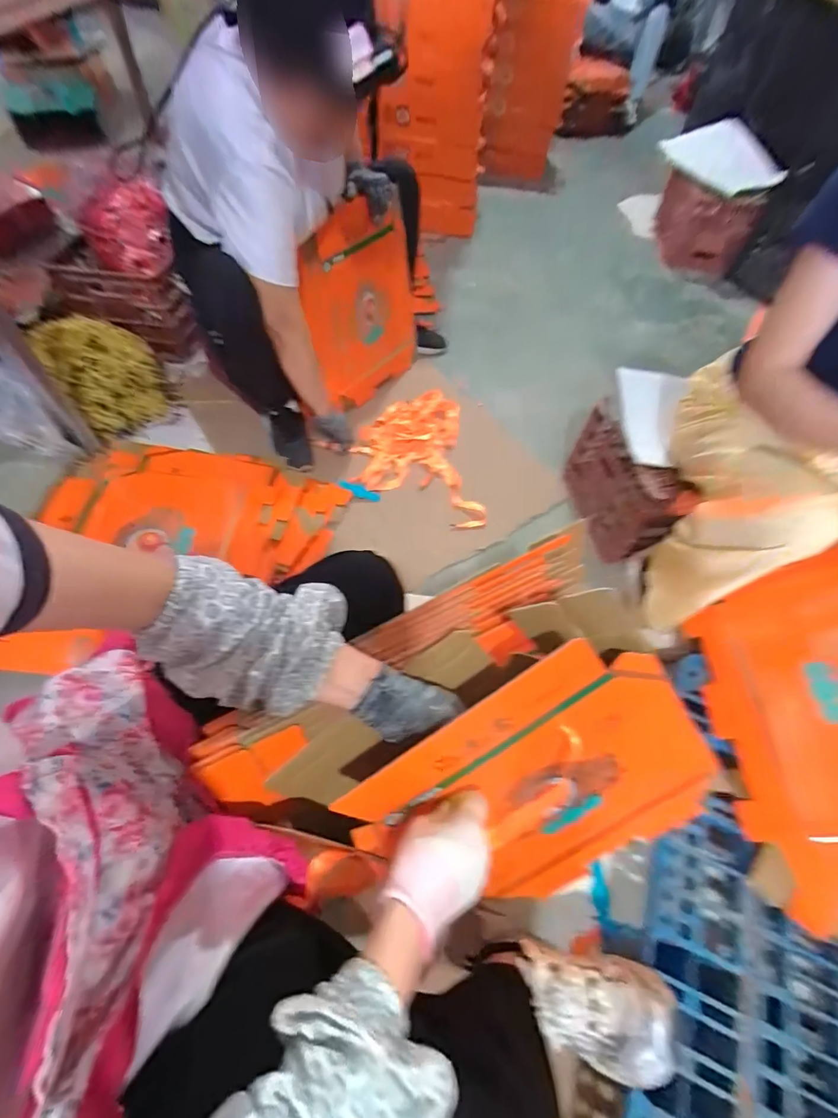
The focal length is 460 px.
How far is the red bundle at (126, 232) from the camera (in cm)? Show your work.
Opposite edges: (134, 175), (134, 276)
Real size ≈ 29.4 cm
Size in pixels = 276 - 175 = 101 px
Depth = focal length · real size / size in pixels = 460 · 29.4 / 101 = 133.9 cm
